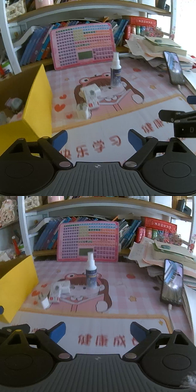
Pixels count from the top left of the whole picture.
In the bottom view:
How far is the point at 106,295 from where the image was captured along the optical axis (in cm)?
34.1

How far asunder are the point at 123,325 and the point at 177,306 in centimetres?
19.1

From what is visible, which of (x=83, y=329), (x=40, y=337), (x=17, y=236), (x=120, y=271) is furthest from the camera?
(x=17, y=236)

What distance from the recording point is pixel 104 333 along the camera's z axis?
9.39 inches

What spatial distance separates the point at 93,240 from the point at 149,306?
1.322 ft

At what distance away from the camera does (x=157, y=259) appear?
0.361m

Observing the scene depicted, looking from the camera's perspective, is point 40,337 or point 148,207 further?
point 148,207

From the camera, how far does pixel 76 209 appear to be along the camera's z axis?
597mm

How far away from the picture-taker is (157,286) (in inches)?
14.93

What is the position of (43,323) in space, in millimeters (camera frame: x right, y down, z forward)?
(-137, 75, 254)

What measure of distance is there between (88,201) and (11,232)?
32.46 inches

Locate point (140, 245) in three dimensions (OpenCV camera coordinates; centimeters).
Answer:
(20.8, -23.5, 48.5)

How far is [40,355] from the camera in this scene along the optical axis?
0.051 metres

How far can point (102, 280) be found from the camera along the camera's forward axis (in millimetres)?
408

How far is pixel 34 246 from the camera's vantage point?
617mm

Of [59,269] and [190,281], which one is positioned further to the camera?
[59,269]

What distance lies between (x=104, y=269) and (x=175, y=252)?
0.309 metres

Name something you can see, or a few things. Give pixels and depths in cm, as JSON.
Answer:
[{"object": "yellow cardboard box", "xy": [12, 286], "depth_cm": 25.5}, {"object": "spray bottle", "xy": [91, 273], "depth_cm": 32.5}, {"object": "phone", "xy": [171, 282], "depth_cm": 30.0}, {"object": "small white plug", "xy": [45, 303], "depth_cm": 29.2}]
